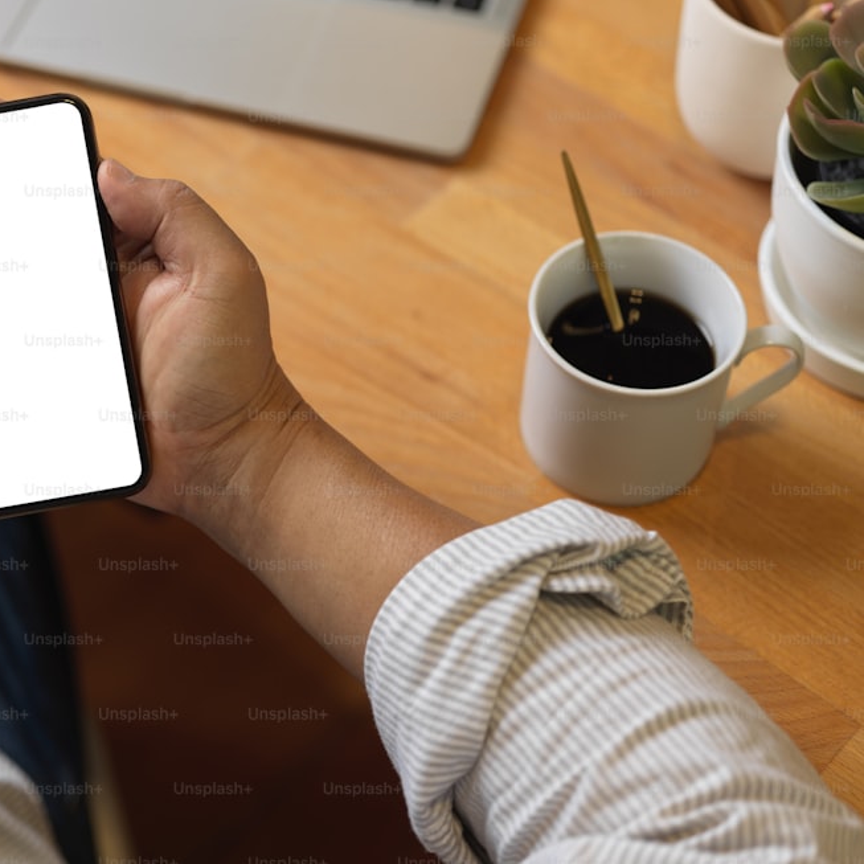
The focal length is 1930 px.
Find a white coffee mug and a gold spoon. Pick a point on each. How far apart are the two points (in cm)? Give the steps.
White coffee mug: pixel (623, 417), depth ≈ 70.0 cm
Gold spoon: pixel (593, 249), depth ≈ 72.5 cm
Gap in the image plane ≈ 6.3 cm
Depth gap = 72.5 − 70.0 = 2.5 cm
Distance = √(gap in the image plane² + depth gap²) = √(6.3² + 2.5²) = 6.8 cm
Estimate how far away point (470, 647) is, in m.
0.661
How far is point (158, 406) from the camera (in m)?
0.750
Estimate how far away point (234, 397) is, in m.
0.743
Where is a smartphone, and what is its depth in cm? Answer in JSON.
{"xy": [21, 304], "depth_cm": 74.9}
